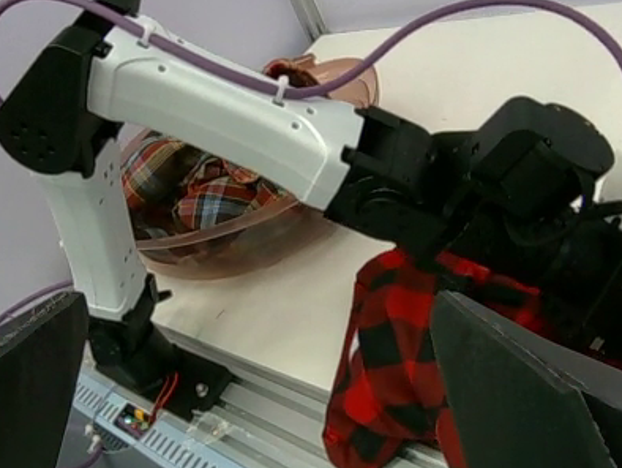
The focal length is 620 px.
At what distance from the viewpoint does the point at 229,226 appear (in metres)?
0.692

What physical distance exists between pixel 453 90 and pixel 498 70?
0.226ft

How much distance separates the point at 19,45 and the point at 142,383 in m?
0.507

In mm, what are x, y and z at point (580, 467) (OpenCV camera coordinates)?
(35, 30, 84)

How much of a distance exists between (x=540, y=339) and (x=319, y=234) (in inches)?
26.07

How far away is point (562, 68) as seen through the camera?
0.848m

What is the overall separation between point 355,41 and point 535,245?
0.846 m

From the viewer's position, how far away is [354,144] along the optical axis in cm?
42.1

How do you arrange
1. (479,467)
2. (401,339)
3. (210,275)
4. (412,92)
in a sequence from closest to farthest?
1. (479,467)
2. (401,339)
3. (210,275)
4. (412,92)

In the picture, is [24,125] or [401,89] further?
[401,89]

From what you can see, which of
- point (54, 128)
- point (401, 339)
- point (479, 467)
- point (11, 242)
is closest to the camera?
point (479, 467)

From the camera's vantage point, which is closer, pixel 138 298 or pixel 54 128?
pixel 54 128

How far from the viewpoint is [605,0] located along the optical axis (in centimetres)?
94.3

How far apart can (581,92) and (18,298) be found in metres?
0.827

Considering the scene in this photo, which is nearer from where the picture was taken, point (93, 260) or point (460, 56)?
point (93, 260)

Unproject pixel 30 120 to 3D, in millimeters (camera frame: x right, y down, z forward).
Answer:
(-197, -79, 418)

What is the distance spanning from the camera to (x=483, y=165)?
15.76 inches

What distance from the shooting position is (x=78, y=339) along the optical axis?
0.141 metres

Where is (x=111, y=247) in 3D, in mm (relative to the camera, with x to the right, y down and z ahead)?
(-183, 12, 553)

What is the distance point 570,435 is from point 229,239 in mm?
653

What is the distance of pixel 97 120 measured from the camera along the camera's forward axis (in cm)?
44.6

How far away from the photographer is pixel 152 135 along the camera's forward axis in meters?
0.854

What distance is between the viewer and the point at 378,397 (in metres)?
0.507
